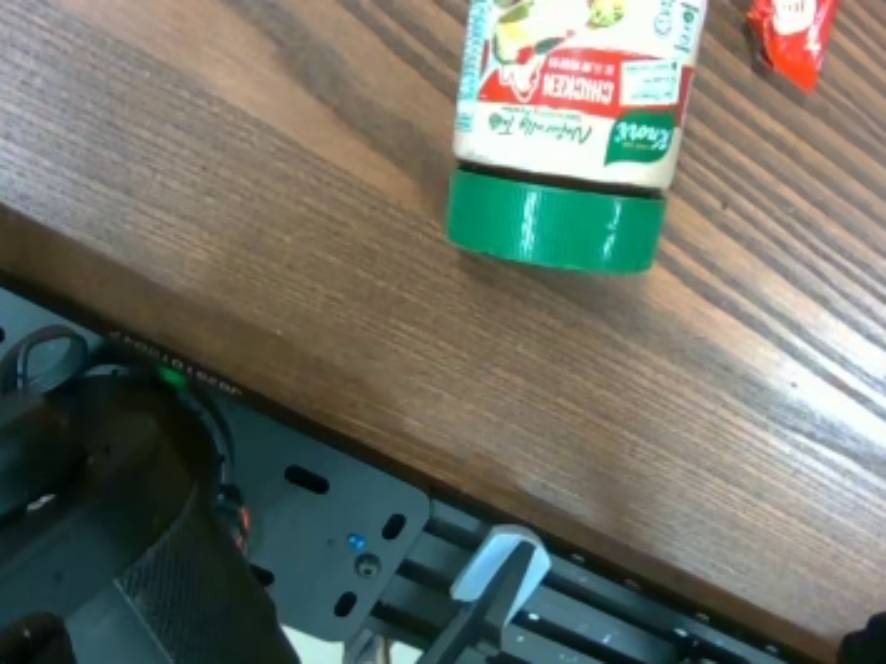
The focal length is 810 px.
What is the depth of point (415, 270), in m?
0.29
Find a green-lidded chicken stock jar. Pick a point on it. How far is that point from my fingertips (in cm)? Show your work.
Where the fingertips would meet: at (465, 657), depth ≈ 9.5 cm
Green-lidded chicken stock jar: at (587, 11), depth ≈ 20.7 cm
Forward = object depth - fingertip depth = 20.7 - 9.5 = 11.2 cm
Right of the fingertips ≈ 3.0 cm
Down from the fingertips ≈ -12.6 cm
Distance = √(forward² + right² + down²) = √(11.2² + 3.0² + (-12.6)²) = 17.1 cm
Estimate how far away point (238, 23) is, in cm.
25.4
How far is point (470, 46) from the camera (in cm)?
22.8
